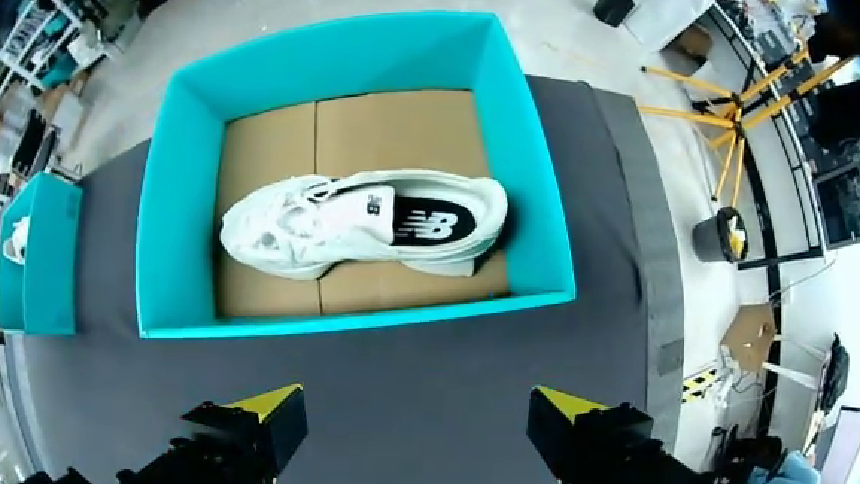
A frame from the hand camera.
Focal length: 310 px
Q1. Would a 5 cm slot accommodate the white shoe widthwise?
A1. No

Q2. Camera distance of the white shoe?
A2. 24.5 cm

